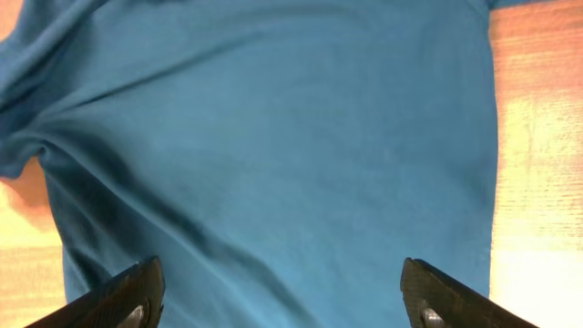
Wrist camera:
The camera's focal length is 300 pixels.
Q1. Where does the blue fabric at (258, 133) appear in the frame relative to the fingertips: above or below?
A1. Above

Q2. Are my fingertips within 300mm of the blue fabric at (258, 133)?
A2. Yep

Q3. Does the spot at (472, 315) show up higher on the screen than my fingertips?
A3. Nope

